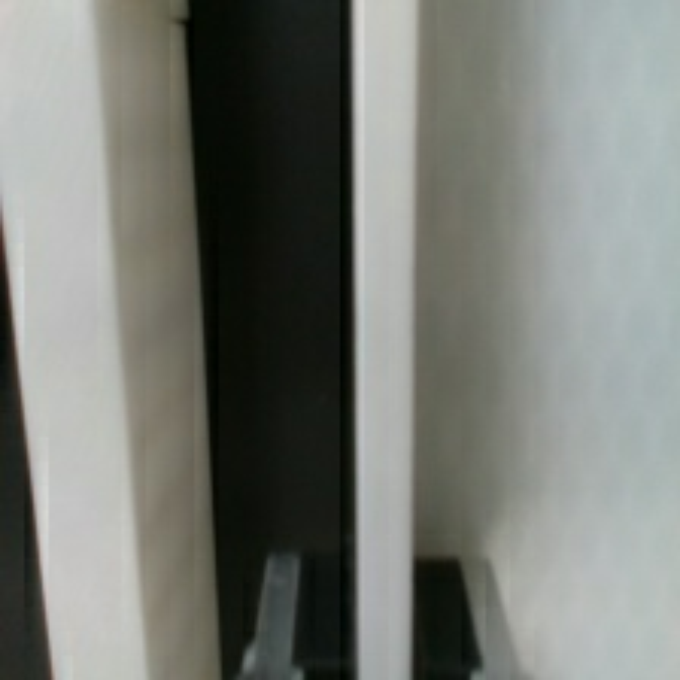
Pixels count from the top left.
### Depth of pixel (192,192) from the viewer? Give it in cm.
10

### Depth to pixel (238,475), please. Give it in cm.
11

### What distance separates pixel (317,204) from the camera? Give it in cm.
10

### What's the distance from my viewpoint to pixel (323,156)? Give it in cm.
10

### Length of the straight line joining pixel (317,204) and pixel (465,541)? Give it in cm.
5

